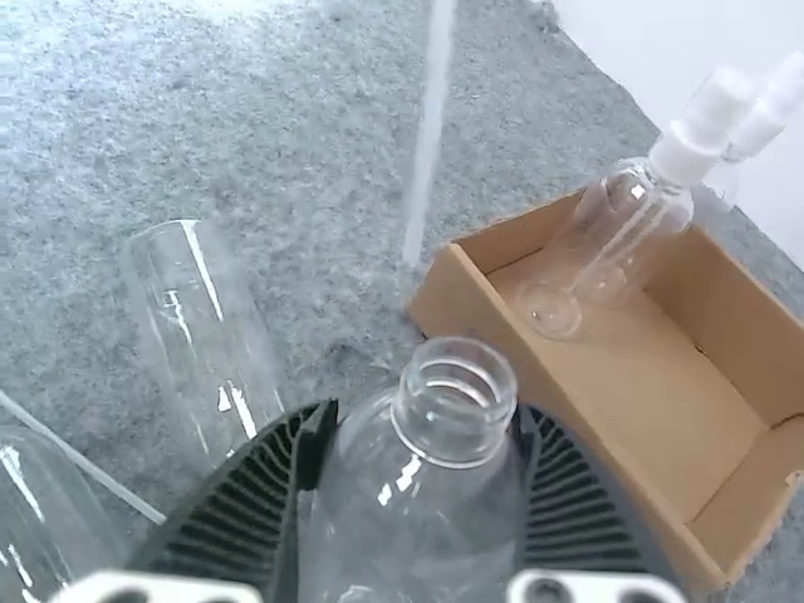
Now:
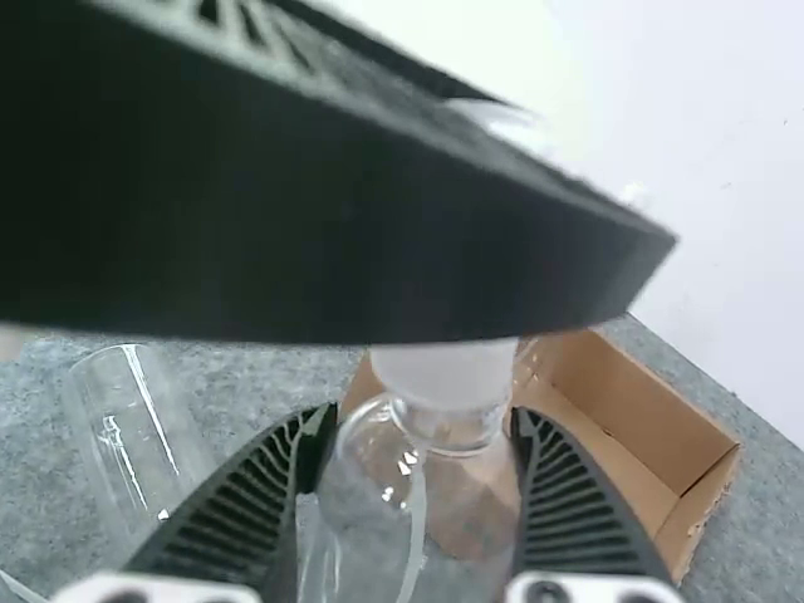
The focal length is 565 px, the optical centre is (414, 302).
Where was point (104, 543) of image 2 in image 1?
[167, 424]
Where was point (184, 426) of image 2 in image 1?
[245, 308]
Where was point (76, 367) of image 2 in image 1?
[135, 238]
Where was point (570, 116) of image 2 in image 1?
out of view
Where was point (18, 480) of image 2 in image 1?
[82, 352]
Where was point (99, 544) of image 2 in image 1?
[163, 424]
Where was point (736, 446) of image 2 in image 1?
out of view
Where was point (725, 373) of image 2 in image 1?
out of view
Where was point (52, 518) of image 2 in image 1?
[117, 394]
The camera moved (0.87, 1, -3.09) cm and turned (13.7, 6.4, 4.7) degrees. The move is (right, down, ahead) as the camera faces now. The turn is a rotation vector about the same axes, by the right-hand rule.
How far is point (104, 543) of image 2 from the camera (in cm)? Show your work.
Match in image 1: (167, 424)
Lens distortion: small
Without the rotation = (167, 424) rotated by (-13.7, -6.4, -4.7) degrees = (78, 616)
Parallax in y = 616 − 543 = 73 px
Pixels from centre = 616 − 302 = 314 px
Depth = (focal length × move down − pixels from centre × move ahead) ÷ parallax = (565 × 1 − 314 × (-3.09)) ÷ 73 = (565 − (-970.26)) ÷ 73 = 1535.26 ÷ 73 = 21.0 cm
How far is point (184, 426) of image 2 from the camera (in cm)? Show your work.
Match in image 1: (245, 308)
Lens distortion: small
Without the rotation = (245, 308) rotated by (-13.7, -6.4, -4.7) degrees = (173, 467)
Parallax in y = 467 − 426 = 41 px
Pixels from centre = 467 − 302 = 165 px
Depth = (focal length × move down − pixels from centre × move ahead) ÷ parallax = (565 × 1 − 165 × (-3.09)) ÷ 41 = (565 − (-509.85)) ÷ 41 = 1074.85 ÷ 41 = 26.2 cm
